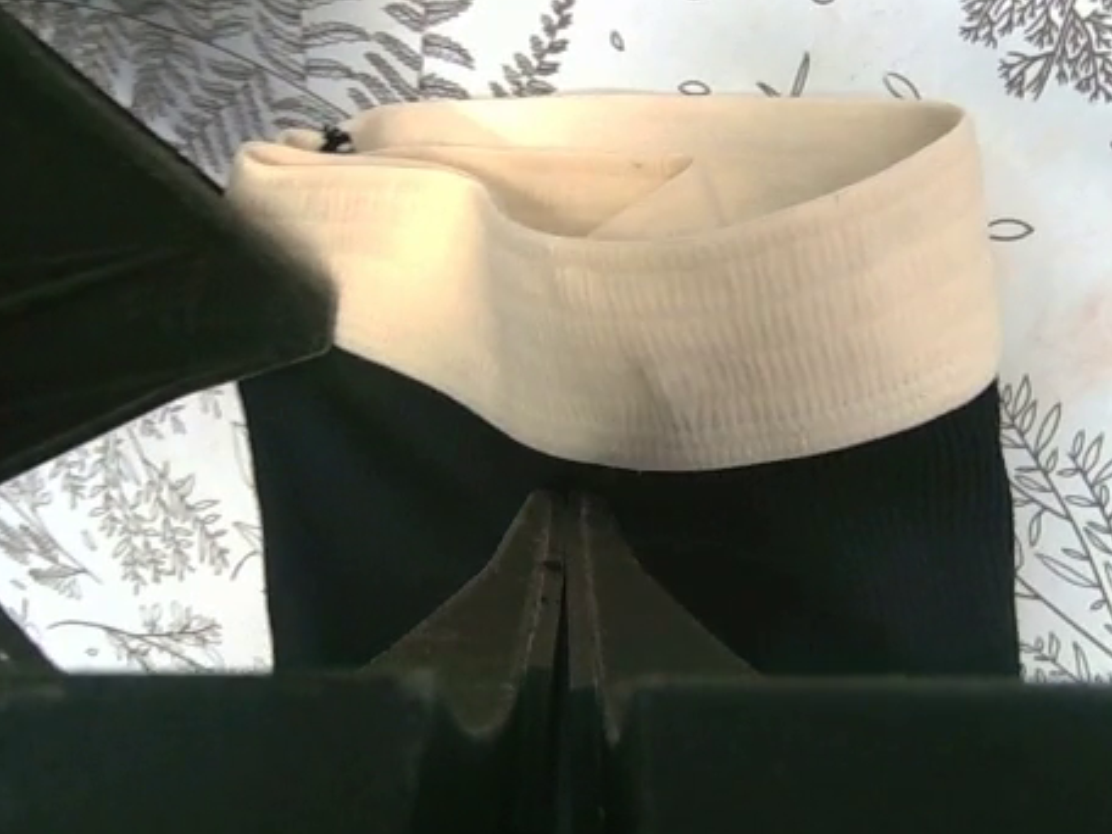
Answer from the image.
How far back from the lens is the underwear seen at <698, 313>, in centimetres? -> 12.3 centimetres
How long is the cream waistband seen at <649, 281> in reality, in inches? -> 4.0 inches
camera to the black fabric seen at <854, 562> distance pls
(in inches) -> 5.8 inches
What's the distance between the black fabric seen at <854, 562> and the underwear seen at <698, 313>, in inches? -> 2.0 inches
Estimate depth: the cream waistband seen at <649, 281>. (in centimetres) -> 12.3 centimetres
